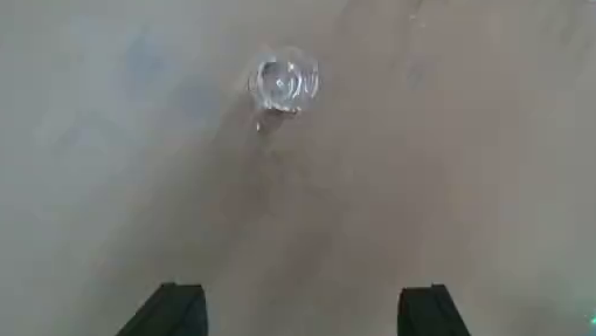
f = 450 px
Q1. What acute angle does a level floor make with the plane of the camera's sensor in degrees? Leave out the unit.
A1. 18

